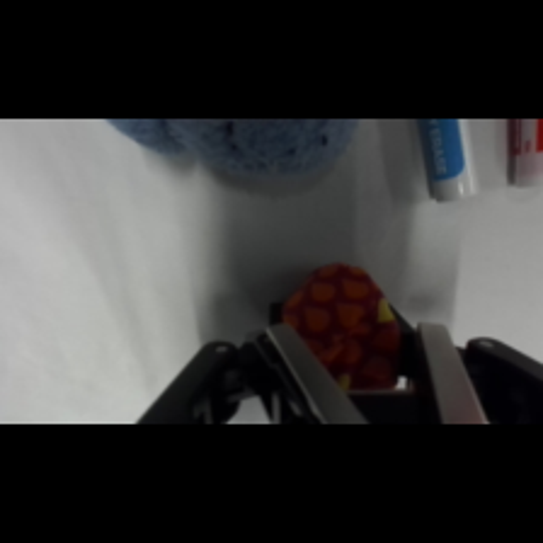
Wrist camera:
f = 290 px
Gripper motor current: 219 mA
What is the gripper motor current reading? 219 mA
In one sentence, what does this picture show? A robot gripper has its jaws around a patterned object above a pale surface, with a fuzzy item and two markers near the top edge.
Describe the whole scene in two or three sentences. A dark gripper with metallic-looking fingers reaches in from the bottom and surrounds a red and orange object with a few yellow patches. Behind it is a whitish surface, with a fuzzy blue item at the top and the ends of a blue-labelled marker and a red-labelled one at the upper right. The image is a little blurry and has black bands above and below.
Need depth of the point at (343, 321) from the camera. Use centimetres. 12.1 cm.
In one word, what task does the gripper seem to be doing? Grasping
